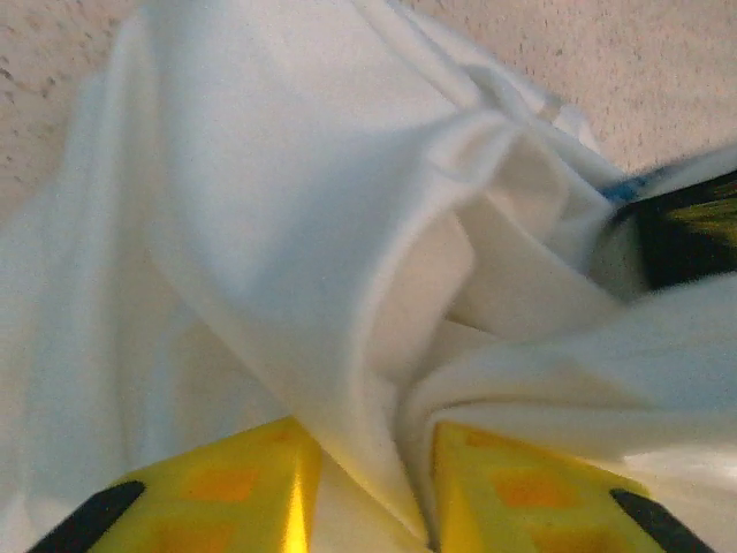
<question>How far is the surface at (686,112) away from the surface at (150,376), in cm? Roughly is fine.</question>
<answer>Approximately 45 cm</answer>
<question>farther from camera: the surface at (686,112) or the surface at (399,506)?</question>
<answer>The surface at (686,112)</answer>
<question>Ranking the surface at (270,431) and the surface at (655,114) by distance from the camera, which comes out farther?</question>
<answer>The surface at (655,114)</answer>
<question>Which of these two is further from the camera: the surface at (108,368), the surface at (161,485)?</question>
<answer>The surface at (108,368)</answer>
